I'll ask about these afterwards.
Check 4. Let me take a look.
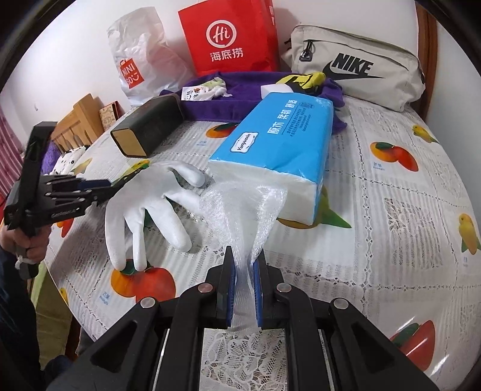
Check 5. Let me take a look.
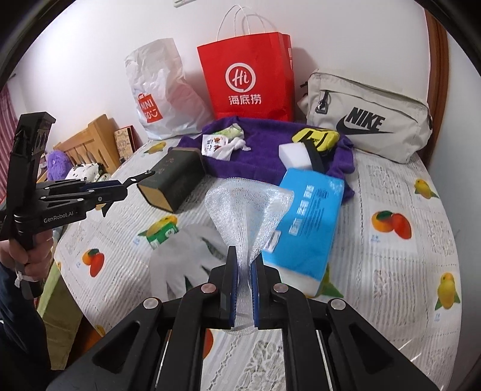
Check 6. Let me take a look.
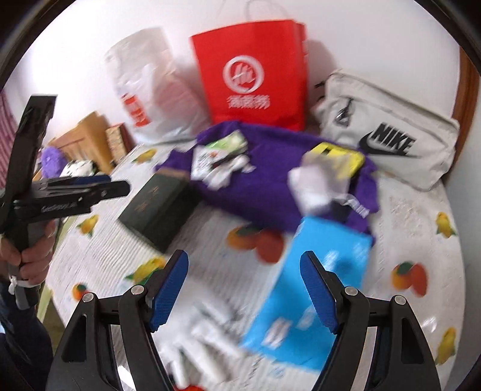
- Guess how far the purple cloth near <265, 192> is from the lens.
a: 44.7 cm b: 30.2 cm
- b: 30.2 cm
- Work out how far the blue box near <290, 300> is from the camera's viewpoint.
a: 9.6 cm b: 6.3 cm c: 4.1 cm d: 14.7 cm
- d: 14.7 cm
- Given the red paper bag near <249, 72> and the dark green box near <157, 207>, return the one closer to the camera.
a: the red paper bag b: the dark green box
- b: the dark green box
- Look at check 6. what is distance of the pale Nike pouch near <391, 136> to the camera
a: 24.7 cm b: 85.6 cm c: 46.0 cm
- a: 24.7 cm
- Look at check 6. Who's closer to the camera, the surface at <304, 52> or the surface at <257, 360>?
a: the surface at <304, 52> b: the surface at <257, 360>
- b: the surface at <257, 360>
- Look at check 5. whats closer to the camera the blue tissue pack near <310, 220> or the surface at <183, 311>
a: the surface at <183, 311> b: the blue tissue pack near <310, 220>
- a: the surface at <183, 311>
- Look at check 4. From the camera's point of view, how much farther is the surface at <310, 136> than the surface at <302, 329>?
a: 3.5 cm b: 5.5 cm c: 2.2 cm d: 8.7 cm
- d: 8.7 cm
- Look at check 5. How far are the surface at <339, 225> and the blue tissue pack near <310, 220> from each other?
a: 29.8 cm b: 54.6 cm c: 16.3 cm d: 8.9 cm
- d: 8.9 cm
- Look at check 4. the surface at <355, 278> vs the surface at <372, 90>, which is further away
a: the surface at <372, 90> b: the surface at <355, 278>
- a: the surface at <372, 90>
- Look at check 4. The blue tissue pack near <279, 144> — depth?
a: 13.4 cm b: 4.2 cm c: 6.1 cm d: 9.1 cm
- a: 13.4 cm
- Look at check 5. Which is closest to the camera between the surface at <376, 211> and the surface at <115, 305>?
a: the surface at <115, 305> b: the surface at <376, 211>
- a: the surface at <115, 305>
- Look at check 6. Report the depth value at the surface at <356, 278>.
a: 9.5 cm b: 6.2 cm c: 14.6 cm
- c: 14.6 cm
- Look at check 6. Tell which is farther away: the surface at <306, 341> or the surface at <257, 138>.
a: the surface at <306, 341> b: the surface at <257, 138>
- b: the surface at <257, 138>
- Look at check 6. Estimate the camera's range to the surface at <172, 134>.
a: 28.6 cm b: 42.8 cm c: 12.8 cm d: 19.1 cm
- b: 42.8 cm
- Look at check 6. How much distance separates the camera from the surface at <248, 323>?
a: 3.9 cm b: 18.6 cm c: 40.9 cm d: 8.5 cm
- b: 18.6 cm
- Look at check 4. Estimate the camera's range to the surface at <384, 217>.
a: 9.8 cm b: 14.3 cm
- b: 14.3 cm
